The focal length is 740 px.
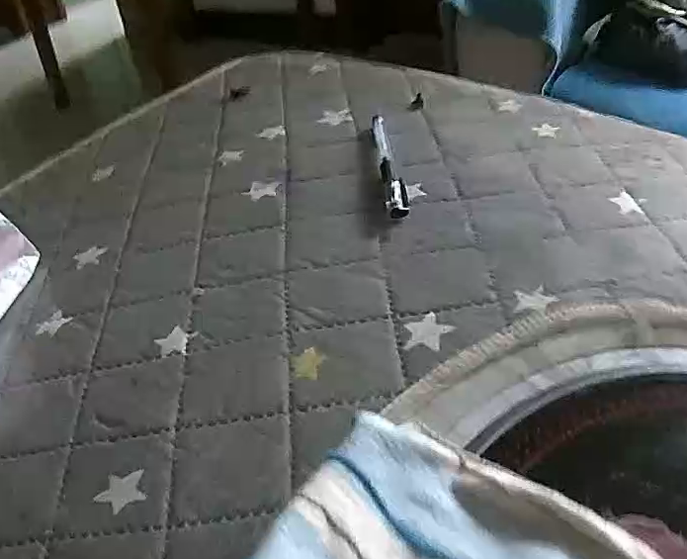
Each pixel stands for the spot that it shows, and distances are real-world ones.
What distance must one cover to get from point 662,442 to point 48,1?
4.556 metres

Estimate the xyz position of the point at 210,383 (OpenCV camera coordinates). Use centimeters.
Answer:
(-6.5, 5.0, 35.4)

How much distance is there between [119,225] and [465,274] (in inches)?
9.74

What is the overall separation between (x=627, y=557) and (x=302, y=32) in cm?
284.7

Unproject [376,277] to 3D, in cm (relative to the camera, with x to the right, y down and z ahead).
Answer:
(1.8, -0.1, 40.8)

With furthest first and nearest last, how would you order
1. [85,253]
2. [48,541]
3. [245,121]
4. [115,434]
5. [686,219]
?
[245,121], [85,253], [686,219], [115,434], [48,541]

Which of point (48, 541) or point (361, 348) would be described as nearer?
point (48, 541)

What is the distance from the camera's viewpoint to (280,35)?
2.933 m

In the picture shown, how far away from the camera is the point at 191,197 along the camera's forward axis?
1.695 feet

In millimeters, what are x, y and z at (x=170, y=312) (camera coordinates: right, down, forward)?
(-97, 17, 407)

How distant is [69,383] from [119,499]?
0.093 meters

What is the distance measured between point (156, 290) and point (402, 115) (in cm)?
26.1

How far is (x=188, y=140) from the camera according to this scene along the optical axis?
0.600 metres

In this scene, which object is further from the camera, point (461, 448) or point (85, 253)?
point (85, 253)

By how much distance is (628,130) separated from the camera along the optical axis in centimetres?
52.5

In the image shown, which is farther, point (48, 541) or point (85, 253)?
point (85, 253)

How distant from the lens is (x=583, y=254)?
40.3cm

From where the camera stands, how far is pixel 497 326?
0.363m

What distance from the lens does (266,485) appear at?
0.981 feet

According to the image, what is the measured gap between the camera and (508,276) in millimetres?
394

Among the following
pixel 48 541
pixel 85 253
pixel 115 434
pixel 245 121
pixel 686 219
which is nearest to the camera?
pixel 48 541

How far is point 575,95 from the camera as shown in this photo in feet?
4.338

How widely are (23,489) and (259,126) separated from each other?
0.374 m
